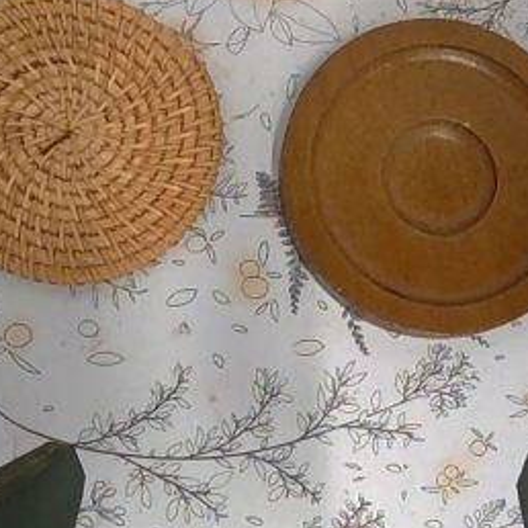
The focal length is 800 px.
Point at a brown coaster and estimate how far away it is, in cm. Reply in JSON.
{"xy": [438, 181], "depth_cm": 27.3}
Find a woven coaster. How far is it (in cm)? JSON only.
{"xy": [64, 123], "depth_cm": 25.5}
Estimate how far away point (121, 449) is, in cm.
25.8
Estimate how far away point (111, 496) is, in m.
0.256
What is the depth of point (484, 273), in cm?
26.9
